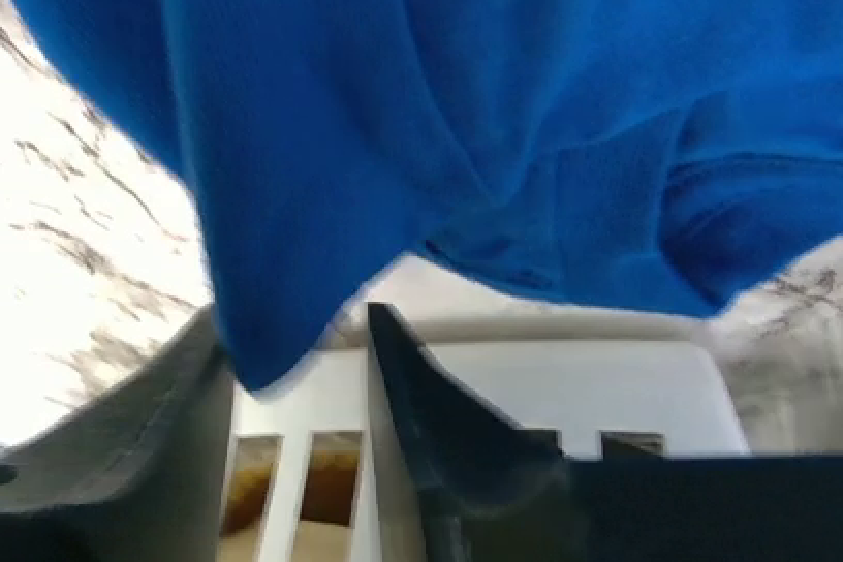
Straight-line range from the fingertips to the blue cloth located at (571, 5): 78 millimetres.
